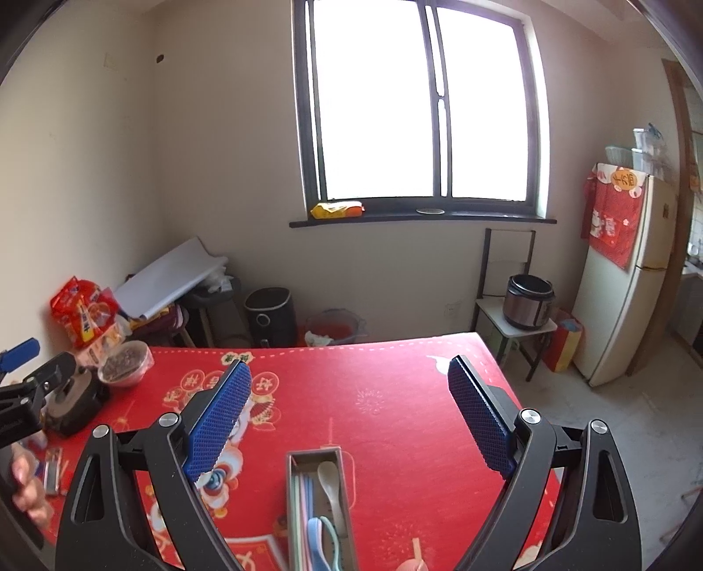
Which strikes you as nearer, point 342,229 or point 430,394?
point 430,394

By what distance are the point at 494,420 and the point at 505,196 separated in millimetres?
1735

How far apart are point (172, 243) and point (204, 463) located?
1620 millimetres

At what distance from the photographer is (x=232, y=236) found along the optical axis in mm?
1323

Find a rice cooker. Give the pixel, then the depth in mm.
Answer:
(528, 302), 1086 mm

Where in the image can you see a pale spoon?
[331,483]

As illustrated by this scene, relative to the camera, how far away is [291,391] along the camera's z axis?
0.605m

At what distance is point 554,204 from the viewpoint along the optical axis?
4.068 ft

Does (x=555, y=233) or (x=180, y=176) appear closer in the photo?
(x=180, y=176)

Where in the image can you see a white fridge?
(624, 281)

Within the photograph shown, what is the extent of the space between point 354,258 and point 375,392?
0.890 meters

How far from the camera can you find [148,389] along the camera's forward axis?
58.5 centimetres

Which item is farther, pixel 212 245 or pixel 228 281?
pixel 212 245

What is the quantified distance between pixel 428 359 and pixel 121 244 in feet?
4.467

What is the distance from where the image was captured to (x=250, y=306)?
1.265 m

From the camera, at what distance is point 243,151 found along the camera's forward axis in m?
1.140

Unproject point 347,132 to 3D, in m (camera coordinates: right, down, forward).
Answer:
(0.006, -0.816, 1.225)

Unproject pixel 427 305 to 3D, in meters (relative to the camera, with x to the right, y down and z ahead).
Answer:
(0.466, 0.076, 1.521)

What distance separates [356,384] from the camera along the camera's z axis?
2.028 ft

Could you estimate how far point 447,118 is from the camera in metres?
1.157

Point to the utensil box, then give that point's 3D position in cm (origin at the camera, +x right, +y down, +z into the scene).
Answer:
(295, 483), at (-8.9, 33.2, 37.9)
